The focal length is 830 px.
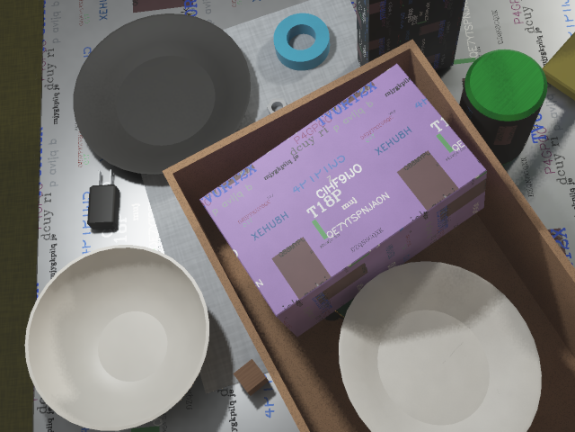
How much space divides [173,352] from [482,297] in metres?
0.298

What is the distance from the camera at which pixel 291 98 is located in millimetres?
892

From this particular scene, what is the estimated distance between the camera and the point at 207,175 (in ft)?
2.558

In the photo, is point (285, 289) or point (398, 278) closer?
point (285, 289)

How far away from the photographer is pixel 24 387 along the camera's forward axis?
1.589 meters

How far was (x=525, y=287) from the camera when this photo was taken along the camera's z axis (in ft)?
2.611

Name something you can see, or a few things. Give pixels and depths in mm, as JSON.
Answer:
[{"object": "box", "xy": [348, 199], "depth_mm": 662}, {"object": "cube", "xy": [251, 377], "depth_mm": 771}, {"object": "plate", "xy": [161, 92], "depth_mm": 904}]

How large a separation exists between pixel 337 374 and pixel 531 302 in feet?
0.647

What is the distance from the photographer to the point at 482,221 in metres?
0.822

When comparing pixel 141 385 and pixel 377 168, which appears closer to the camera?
pixel 377 168

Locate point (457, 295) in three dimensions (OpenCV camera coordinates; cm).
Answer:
(14.7, 6.9, 71.5)

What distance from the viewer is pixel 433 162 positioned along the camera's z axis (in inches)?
25.91

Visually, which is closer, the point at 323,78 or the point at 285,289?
the point at 285,289

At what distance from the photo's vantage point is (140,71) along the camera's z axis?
3.003 ft

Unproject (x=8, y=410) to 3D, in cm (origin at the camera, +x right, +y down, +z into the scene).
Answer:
(-53.0, 37.0, 157.6)

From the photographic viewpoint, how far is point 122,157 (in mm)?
866

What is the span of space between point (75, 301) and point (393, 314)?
316 millimetres

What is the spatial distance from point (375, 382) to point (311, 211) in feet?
0.485
